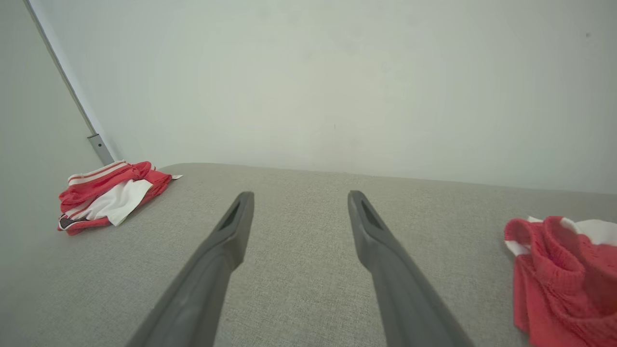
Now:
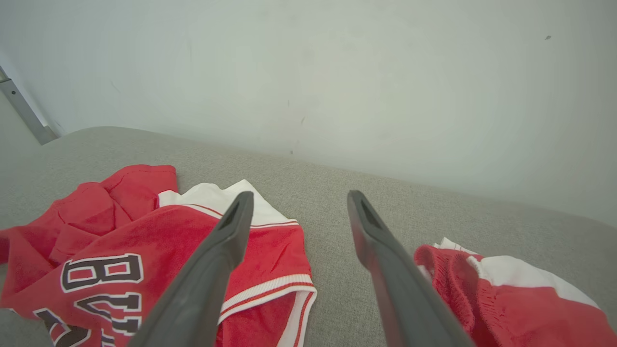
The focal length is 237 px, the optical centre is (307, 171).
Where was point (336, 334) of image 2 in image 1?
[445, 302]
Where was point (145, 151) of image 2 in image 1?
[227, 175]
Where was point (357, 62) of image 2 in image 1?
[405, 83]
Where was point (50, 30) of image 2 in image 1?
[136, 90]
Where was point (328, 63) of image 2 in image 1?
[377, 88]
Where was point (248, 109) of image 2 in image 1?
[304, 137]
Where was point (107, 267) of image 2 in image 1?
hidden
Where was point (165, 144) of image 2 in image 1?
[241, 170]
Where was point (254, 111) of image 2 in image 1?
[310, 138]
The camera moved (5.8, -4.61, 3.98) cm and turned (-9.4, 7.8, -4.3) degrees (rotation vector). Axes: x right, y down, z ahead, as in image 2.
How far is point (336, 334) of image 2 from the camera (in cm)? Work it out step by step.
Same point in image 1: (445, 302)
Lens distortion: small
With the camera's turn undone = (445, 302) rotated by (9.4, -7.8, 4.3) degrees = (389, 256)
Parallax in y = 256 - 334 = -78 px
Pixels from centre = 256 - 171 = 85 px
Depth = (focal length * move down - pixels from centre * move ahead) / parallax = (237 * (-4.61) - 85 * 3.98) / (-78) = (-1092.57 - 338.3) / (-78) = -1430.87 / (-78) = 18.3 cm
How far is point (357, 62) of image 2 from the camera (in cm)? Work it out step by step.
Same point in image 1: (405, 83)
Lens distortion: small
With the camera's turn undone = (405, 83) rotated by (9.4, -7.8, 4.3) degrees = (383, 48)
Parallax in x = 383 - 357 = 26 px
Pixels from centre = 383 - 307 = 76 px
Depth = (focal length * move right - pixels from centre * move ahead) / parallax = (237 * 5.8 - 76 * 3.98) / 26 = (1374.6 - 302.48) / 26 = 1072.12 / 26 = 41.2 cm
